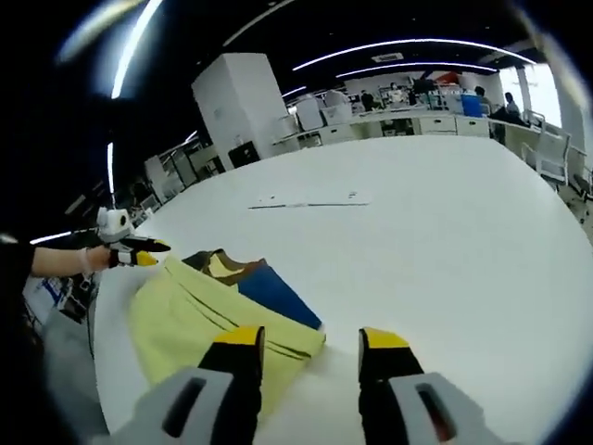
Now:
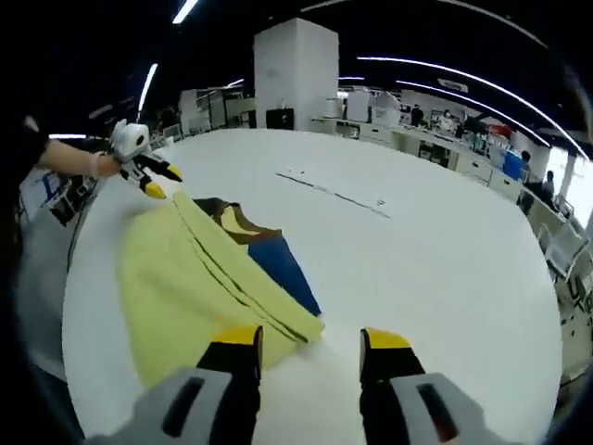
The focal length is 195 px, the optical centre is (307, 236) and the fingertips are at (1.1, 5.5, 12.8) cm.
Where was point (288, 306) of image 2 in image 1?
[286, 328]
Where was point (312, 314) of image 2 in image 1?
[312, 327]
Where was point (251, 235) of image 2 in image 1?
[238, 274]
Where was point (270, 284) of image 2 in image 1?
[264, 313]
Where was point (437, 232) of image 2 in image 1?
[420, 198]
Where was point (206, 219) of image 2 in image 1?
[196, 274]
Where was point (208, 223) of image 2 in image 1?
[199, 277]
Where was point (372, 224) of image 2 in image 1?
[352, 218]
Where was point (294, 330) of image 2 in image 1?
[295, 349]
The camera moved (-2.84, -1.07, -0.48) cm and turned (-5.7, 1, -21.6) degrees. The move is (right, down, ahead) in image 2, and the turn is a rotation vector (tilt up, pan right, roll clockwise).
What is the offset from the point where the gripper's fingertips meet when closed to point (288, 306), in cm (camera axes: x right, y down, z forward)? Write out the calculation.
Match in image 1: (286, 328)
Lens distortion: too large to triangulate
Estimated depth ≈ 16.4 cm
Right of the camera ≈ -1.7 cm
Down from the camera ≈ 6.1 cm
Offset = (right, down, depth) − fingertips = (-1.7, 6.1, 16.4) − (1.1, 5.5, 12.8) = (-2.8, 0.6, 3.6) cm
Between the fingers? no
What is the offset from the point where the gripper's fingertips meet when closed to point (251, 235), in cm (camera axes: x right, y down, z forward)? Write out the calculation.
Match in image 1: (238, 274)
Lens distortion: too large to triangulate
Estimated depth ≈ 24.3 cm
Right of the camera ≈ -7.2 cm
Down from the camera ≈ -0.1 cm
Offset = (right, down, depth) − fingertips = (-7.2, -0.1, 24.3) − (1.1, 5.5, 12.8) = (-8.3, -5.6, 11.5) cm
Between the fingers? no
